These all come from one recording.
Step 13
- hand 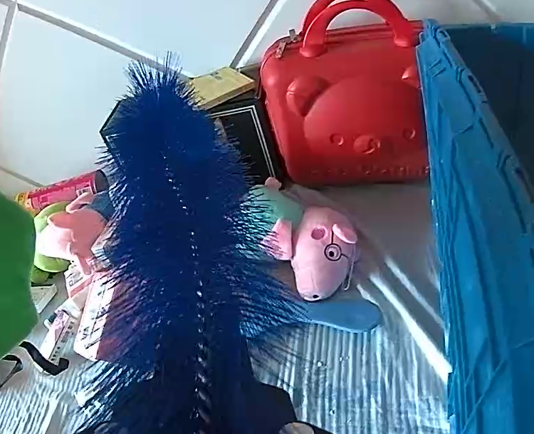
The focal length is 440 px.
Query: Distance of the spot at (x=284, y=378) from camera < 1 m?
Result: Yes.
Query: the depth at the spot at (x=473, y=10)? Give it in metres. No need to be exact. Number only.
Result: 0.63
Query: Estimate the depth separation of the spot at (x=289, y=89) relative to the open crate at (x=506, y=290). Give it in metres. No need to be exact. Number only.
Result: 0.39
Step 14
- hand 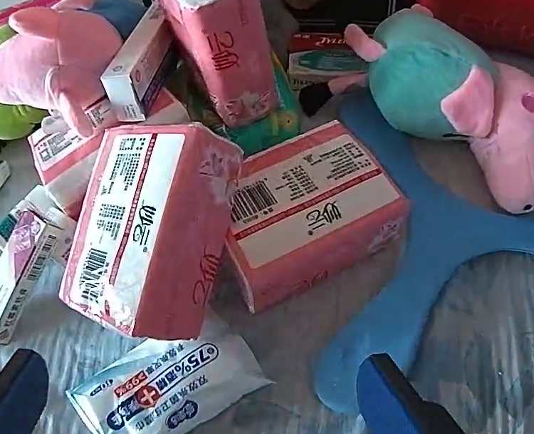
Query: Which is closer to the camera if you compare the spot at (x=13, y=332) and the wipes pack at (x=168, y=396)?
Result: wipes pack at (x=168, y=396)
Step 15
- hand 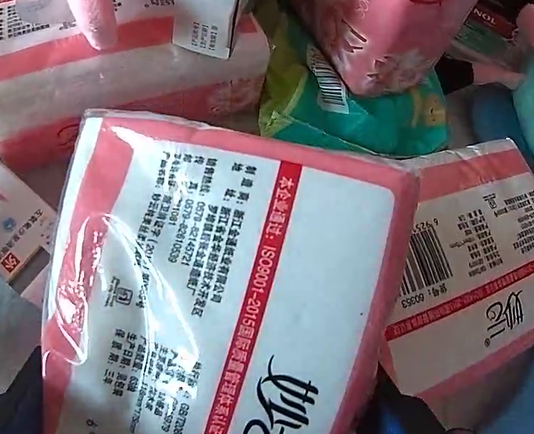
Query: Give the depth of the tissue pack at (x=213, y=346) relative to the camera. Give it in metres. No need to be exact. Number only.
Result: 0.08
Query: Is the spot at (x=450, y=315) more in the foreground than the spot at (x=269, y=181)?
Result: No.
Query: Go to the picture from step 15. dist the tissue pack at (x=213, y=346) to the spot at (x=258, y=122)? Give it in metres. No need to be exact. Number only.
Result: 0.14
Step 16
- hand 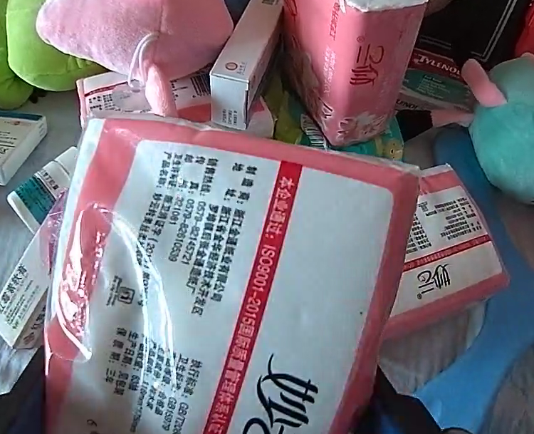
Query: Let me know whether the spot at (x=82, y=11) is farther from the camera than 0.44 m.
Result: No.
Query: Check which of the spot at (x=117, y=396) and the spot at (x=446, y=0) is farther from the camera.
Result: spot at (x=446, y=0)
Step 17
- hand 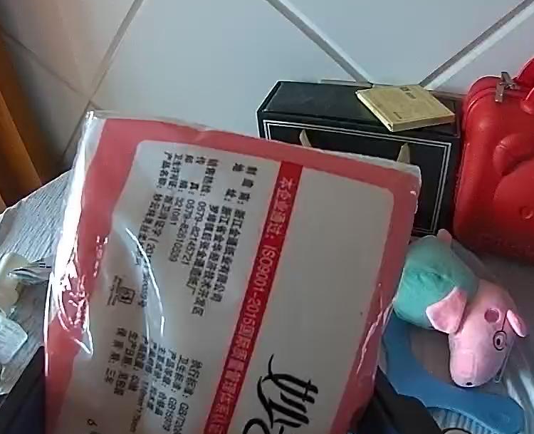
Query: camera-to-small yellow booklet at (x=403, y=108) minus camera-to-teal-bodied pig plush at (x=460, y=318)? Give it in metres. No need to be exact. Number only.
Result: 0.09
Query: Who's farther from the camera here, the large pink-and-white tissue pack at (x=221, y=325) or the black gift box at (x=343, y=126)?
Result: black gift box
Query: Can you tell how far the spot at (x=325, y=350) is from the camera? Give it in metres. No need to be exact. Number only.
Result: 0.08
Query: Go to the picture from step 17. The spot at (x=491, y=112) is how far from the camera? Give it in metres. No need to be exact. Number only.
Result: 0.48
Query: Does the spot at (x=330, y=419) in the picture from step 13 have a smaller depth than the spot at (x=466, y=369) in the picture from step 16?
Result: No.
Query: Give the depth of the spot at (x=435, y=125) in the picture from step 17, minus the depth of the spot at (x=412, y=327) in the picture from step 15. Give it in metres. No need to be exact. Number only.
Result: 0.41
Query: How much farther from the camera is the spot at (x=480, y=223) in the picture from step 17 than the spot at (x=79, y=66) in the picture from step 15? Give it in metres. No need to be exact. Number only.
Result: 0.41
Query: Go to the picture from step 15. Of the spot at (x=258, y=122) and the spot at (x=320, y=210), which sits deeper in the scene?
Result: spot at (x=258, y=122)
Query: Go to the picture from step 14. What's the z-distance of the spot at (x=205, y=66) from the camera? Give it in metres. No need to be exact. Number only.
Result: 0.28
